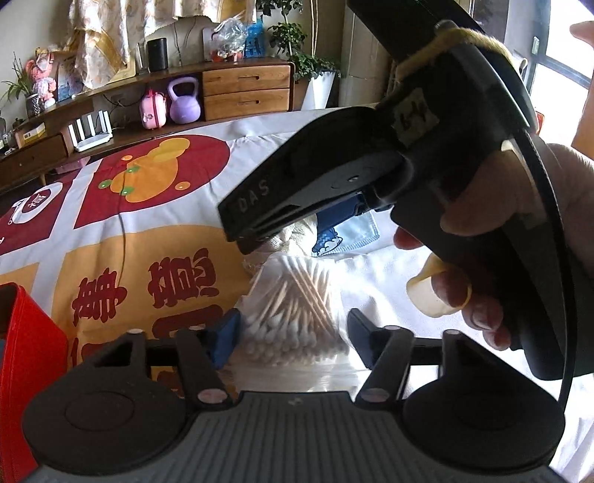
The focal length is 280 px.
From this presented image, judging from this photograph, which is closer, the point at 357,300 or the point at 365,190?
the point at 365,190

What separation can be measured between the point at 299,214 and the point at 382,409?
0.295 ft

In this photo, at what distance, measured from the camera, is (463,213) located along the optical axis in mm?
76

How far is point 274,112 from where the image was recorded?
148.6cm

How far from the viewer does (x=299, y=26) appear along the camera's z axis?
4.255 feet

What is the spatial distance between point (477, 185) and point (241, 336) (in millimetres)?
124

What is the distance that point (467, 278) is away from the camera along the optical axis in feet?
0.34

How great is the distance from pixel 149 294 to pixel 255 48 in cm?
175.4

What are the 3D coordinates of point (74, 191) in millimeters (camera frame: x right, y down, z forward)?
(-312, -80, 297)

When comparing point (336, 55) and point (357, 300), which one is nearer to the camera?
point (357, 300)

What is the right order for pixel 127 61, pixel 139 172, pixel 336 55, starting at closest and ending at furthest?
pixel 139 172
pixel 127 61
pixel 336 55

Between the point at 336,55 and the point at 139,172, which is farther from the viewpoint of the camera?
the point at 336,55

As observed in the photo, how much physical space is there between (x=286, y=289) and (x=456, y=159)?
0.355ft

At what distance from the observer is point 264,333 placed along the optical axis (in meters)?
0.14

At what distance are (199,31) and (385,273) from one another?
1813mm

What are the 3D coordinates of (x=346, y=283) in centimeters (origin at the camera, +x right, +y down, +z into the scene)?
(3.9, 2.6, 20.2)

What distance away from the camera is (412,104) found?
0.233ft

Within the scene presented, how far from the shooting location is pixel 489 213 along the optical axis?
2.72 inches

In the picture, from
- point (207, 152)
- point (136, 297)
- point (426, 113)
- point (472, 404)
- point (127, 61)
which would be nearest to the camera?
point (472, 404)

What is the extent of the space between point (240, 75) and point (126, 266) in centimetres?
142.2

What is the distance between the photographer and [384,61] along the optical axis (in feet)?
4.49

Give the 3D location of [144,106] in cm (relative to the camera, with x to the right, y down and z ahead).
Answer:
(-80.0, -75.5, 118.7)

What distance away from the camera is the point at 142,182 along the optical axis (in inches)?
12.14
